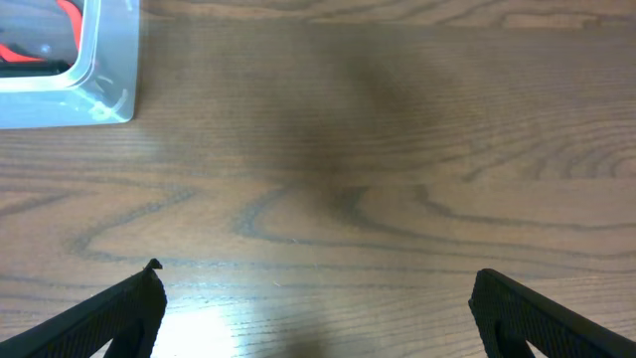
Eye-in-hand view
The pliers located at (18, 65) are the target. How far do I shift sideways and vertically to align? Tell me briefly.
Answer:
0.271 metres to the left and 0.043 metres up.
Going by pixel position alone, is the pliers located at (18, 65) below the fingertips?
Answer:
No.
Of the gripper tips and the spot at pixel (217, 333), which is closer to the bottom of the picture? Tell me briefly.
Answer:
The spot at pixel (217, 333) is closer to the bottom edge than the gripper tips.
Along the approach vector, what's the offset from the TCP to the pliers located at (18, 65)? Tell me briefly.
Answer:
0.233 metres along the approach axis.
